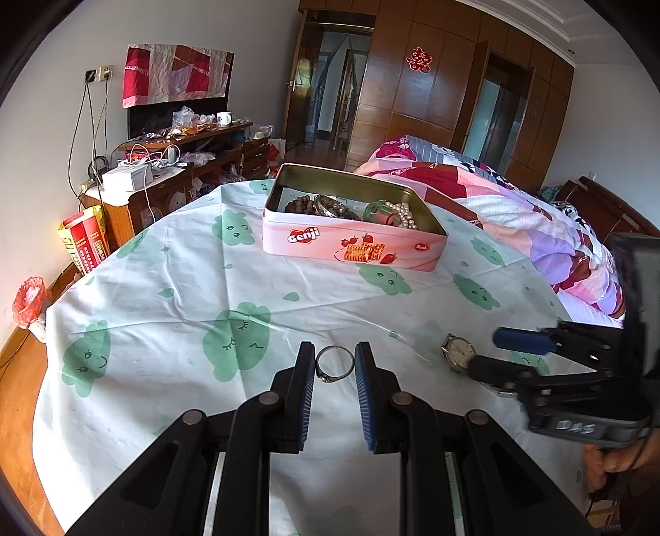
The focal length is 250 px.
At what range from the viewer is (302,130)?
324.6 centimetres

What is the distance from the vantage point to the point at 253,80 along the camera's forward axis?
1713mm

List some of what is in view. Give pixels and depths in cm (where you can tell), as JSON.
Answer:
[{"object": "cloth", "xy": [288, 304], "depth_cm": 20.1}, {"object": "bed", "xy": [515, 206], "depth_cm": 65.7}, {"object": "ring", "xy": [335, 364]}, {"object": "tin", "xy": [354, 230], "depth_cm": 24.0}, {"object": "worktop", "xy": [173, 288], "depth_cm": 18.0}]

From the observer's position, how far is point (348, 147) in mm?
2909

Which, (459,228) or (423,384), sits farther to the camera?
(459,228)

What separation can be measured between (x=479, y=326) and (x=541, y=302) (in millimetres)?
149

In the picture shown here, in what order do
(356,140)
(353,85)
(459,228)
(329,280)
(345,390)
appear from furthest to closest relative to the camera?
(353,85) → (356,140) → (459,228) → (329,280) → (345,390)

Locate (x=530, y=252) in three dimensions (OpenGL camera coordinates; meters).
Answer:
(0.557, 0.091, -0.549)

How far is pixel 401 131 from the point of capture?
2.558 metres

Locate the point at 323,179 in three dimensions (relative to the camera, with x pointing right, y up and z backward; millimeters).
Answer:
(-13, 154, -350)

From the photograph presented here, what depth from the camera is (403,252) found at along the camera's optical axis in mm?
260

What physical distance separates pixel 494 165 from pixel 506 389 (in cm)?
364.2

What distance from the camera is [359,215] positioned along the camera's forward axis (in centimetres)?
34.9

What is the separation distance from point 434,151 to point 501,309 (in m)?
1.428

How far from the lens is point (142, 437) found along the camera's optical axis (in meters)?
0.092

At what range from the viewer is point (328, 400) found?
14.6cm

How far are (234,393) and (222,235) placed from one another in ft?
0.579

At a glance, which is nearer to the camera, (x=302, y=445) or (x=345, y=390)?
(x=302, y=445)
